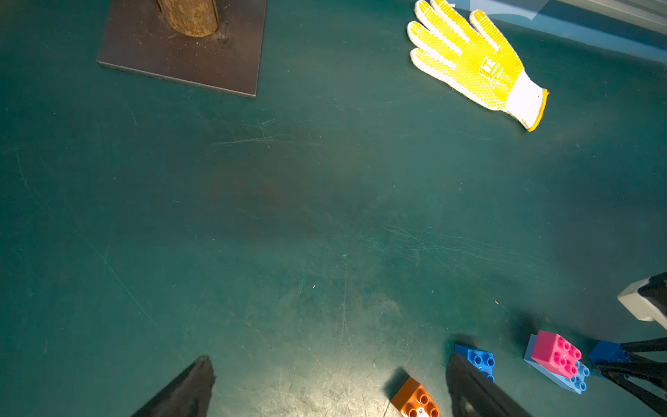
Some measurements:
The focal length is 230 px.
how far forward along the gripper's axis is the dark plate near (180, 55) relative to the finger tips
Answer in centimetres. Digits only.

22.6

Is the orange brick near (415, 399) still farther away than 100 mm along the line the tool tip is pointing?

no

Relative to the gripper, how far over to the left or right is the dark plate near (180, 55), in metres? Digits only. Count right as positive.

-0.156

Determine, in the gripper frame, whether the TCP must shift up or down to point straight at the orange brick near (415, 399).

down

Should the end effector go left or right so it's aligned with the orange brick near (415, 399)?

right

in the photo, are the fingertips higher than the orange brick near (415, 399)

yes

